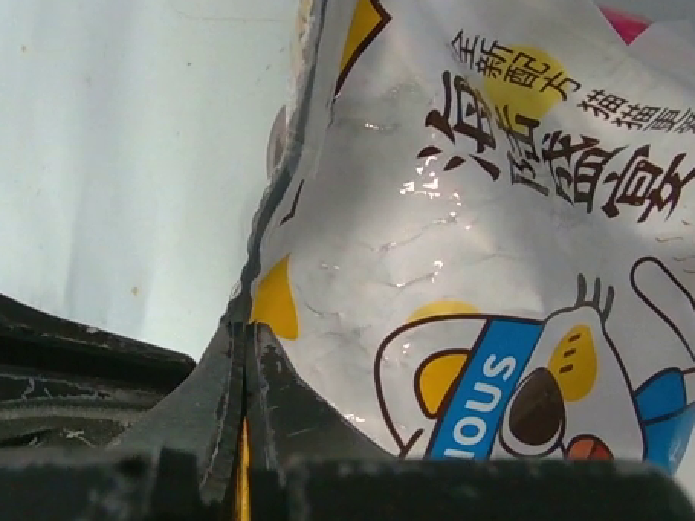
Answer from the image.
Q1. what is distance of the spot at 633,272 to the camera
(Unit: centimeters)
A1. The depth is 21.9 cm.

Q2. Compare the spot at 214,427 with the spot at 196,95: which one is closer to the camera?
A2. That would be the spot at 214,427.

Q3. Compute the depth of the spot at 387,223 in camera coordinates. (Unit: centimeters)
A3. That's 16.9 cm.

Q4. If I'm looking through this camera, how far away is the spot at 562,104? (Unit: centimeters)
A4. 18.3 cm or so.

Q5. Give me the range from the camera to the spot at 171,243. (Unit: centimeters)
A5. 49.2 cm from the camera.

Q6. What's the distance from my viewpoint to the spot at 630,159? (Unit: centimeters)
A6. I'd estimate 20.2 cm.

